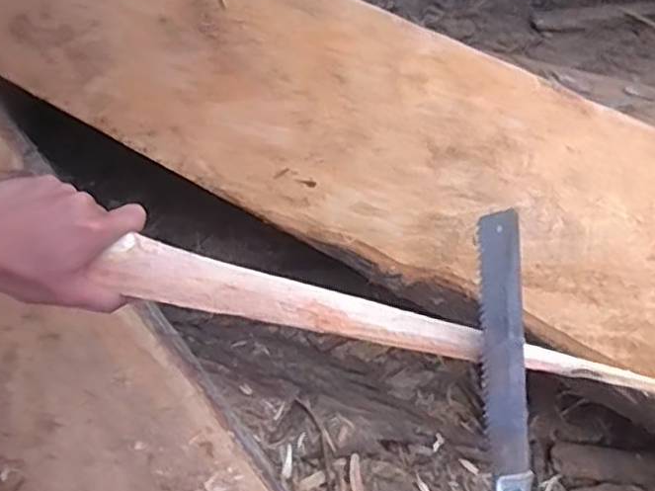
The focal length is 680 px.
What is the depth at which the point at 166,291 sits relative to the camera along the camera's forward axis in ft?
1.57

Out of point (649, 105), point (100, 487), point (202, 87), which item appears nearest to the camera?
point (100, 487)

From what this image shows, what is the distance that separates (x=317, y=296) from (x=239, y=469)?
34.3 centimetres

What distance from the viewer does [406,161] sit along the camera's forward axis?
0.78 meters

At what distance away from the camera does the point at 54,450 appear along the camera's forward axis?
2.425 feet

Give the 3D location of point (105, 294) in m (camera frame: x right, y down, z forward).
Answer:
(-0.160, 0.036, 0.477)

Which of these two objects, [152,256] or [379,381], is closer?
[152,256]

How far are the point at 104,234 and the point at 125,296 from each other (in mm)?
48

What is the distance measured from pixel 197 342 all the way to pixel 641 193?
0.62 metres

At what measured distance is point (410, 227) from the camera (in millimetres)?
772

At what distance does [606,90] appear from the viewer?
3.573 feet

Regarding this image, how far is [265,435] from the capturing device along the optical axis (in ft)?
3.06

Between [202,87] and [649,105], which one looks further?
[649,105]

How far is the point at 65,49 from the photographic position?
34.01 inches

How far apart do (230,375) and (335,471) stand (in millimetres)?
188

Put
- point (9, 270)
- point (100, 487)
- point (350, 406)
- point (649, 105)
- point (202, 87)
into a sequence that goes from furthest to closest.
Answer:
point (649, 105), point (350, 406), point (202, 87), point (100, 487), point (9, 270)

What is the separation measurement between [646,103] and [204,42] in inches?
25.69

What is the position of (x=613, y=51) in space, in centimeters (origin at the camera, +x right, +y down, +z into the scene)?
(51.0, -35.1, 129.6)

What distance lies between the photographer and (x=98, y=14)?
85.6 centimetres

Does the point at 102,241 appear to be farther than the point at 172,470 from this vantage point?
No

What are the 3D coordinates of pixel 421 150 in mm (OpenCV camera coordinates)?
(102, -106, 773)

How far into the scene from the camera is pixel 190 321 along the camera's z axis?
1023mm

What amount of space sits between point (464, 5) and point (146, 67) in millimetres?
712
